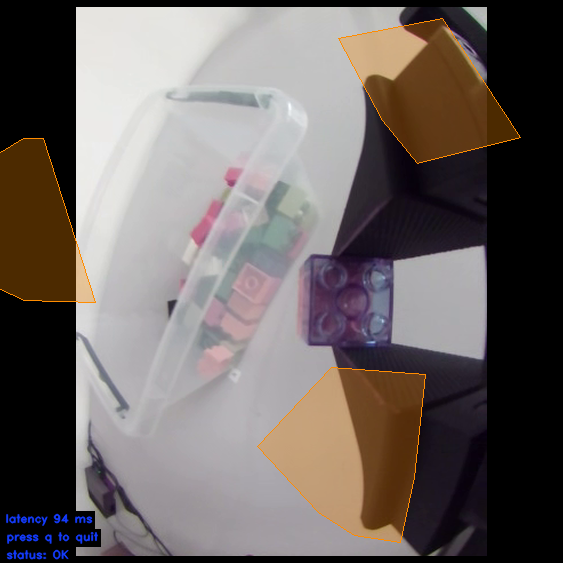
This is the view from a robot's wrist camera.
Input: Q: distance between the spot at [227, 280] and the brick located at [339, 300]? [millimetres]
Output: Somewhere around 109 mm.
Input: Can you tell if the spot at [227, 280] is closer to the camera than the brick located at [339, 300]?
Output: no
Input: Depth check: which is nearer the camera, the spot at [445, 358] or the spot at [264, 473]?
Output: The spot at [445, 358] is closest.
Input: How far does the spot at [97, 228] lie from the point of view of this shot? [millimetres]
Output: The spot at [97, 228] sits about 220 mm away.
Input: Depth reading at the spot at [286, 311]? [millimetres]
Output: 304 mm or so.
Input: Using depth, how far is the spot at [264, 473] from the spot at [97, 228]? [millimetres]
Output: It's about 383 mm.
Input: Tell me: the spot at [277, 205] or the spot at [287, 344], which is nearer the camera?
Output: The spot at [277, 205] is closest.
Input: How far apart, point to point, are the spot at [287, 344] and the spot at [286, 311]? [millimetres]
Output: Roughly 39 mm.
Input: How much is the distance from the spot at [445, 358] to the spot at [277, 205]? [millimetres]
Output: I'd say 155 mm.
